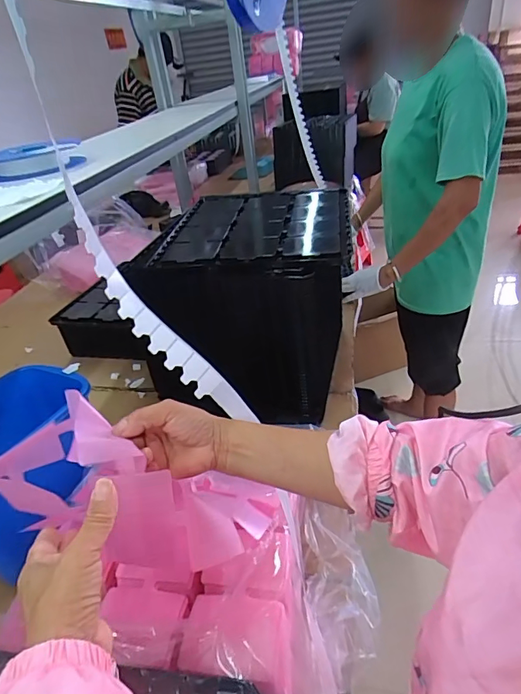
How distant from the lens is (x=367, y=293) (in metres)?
1.199

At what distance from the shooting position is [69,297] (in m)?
1.521

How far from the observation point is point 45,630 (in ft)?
0.806

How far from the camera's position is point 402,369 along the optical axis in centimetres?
206.6

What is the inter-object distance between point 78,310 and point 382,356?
4.559ft

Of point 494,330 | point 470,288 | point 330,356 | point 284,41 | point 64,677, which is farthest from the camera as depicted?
point 494,330

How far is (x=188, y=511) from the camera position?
17.32 inches

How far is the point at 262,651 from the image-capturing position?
42.4 cm

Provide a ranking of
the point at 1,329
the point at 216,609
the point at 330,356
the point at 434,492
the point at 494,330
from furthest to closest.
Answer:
the point at 494,330 > the point at 1,329 > the point at 330,356 > the point at 216,609 > the point at 434,492

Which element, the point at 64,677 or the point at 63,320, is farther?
the point at 63,320

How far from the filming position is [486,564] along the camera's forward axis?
250 mm

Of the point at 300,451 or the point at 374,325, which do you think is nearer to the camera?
the point at 300,451

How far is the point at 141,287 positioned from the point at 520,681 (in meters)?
0.660

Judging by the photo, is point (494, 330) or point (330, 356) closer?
point (330, 356)

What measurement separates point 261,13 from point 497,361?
1.994 meters

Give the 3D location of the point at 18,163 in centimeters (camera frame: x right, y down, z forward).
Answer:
(-46.3, -35.1, 84.6)

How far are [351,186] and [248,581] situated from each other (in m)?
2.090

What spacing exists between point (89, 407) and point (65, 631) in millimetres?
190

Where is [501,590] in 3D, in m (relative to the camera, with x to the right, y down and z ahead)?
(0.124, 0.126, 0.228)

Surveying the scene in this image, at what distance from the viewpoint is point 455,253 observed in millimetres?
1223

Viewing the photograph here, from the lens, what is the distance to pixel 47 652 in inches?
9.32

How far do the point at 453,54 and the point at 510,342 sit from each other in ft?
5.758

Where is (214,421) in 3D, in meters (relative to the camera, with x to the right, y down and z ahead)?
(-0.044, 0.071, 0.420)
